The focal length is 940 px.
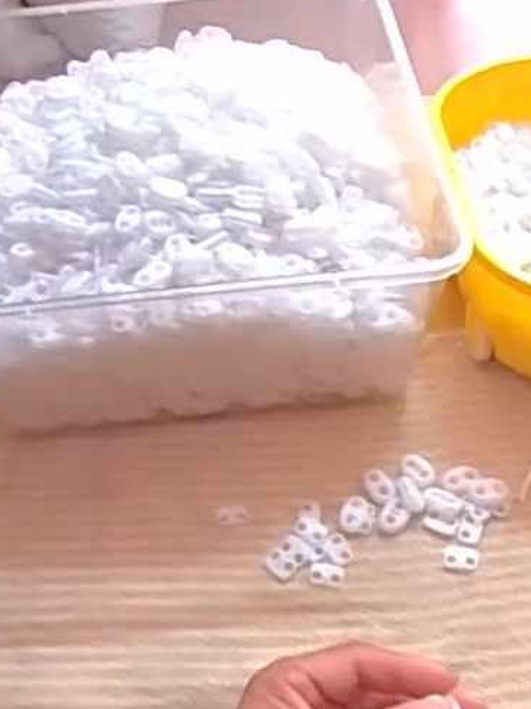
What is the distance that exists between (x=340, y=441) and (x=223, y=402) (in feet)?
0.248

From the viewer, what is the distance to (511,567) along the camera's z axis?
0.524 meters

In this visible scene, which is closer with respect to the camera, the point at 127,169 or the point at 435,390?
the point at 127,169

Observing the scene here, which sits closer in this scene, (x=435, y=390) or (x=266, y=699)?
(x=266, y=699)

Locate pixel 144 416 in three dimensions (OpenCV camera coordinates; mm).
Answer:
(-74, 37, 572)

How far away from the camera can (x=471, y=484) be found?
54.7cm

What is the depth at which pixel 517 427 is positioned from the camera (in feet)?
1.900

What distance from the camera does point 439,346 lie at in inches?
24.46

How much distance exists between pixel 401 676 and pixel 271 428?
0.200 metres

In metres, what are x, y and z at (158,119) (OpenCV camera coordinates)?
(-0.065, -0.143, 0.558)

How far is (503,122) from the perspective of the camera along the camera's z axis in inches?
26.32

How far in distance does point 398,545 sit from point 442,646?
0.194 ft

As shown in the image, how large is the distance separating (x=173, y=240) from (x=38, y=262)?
81 millimetres

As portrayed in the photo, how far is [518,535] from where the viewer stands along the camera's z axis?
21.04 inches

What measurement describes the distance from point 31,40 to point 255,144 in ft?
3.910

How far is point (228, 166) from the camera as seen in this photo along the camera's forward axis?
0.529 metres

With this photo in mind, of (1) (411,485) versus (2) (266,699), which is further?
(1) (411,485)

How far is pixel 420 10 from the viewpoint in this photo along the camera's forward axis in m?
2.030

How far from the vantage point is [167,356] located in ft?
1.729

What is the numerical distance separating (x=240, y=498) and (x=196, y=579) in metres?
0.054

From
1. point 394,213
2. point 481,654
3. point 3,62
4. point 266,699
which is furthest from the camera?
point 3,62

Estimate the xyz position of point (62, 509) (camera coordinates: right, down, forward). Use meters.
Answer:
(-0.120, 0.090, 0.561)

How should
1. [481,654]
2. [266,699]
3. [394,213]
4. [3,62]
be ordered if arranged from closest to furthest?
[266,699], [481,654], [394,213], [3,62]
